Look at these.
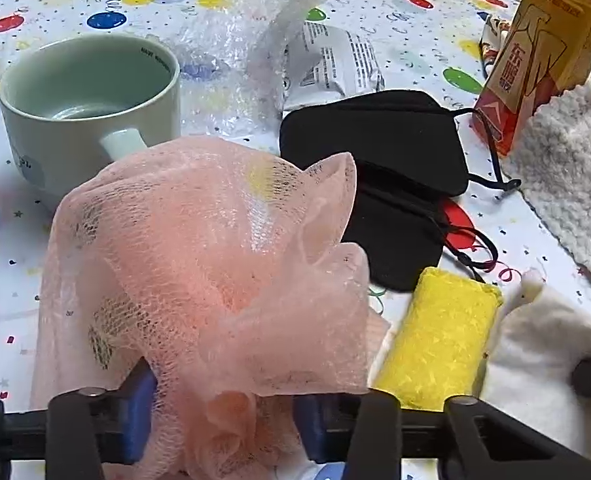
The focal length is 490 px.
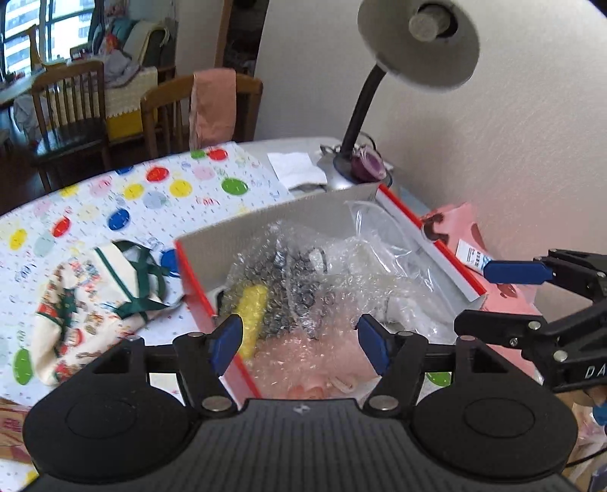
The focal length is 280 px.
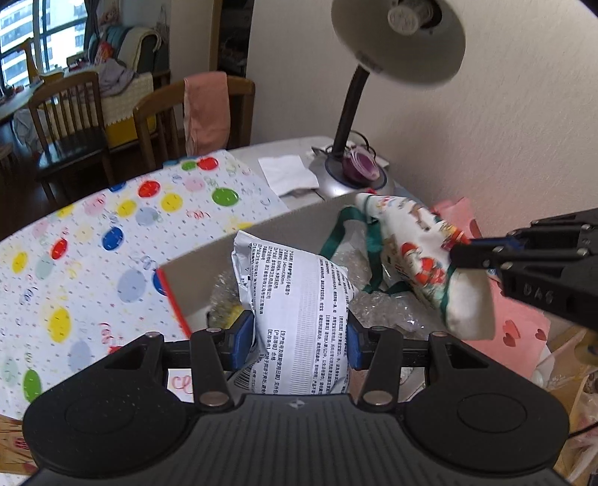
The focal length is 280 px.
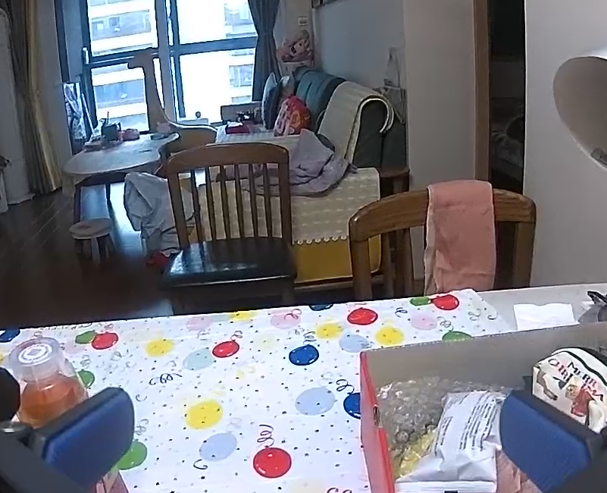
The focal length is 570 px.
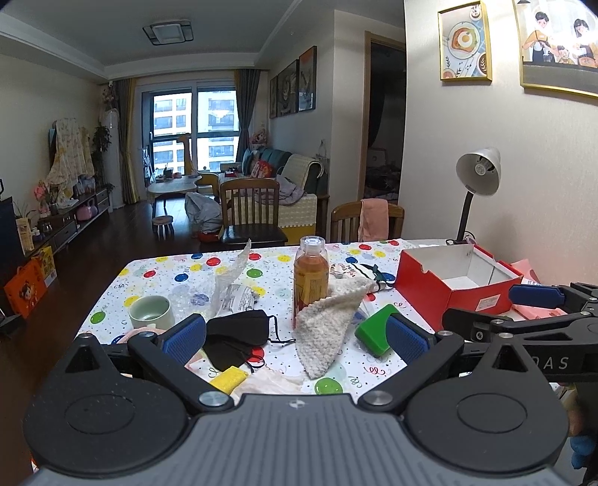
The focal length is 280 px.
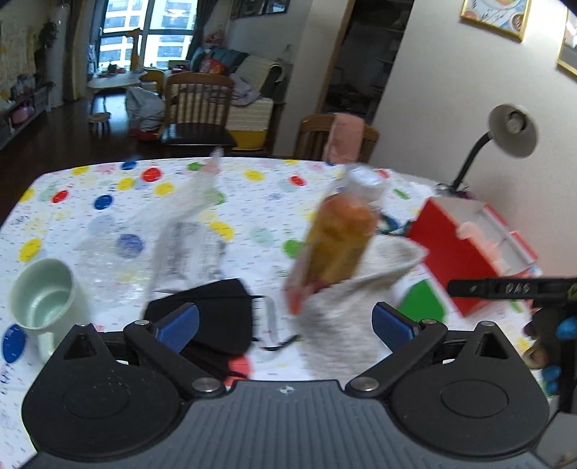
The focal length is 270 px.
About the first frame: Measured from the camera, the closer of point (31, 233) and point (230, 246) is point (230, 246).
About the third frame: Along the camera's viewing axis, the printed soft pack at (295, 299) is 0.121 m out.
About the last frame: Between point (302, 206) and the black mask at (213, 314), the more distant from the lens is point (302, 206).
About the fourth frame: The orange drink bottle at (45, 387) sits 0.382 m from the camera.
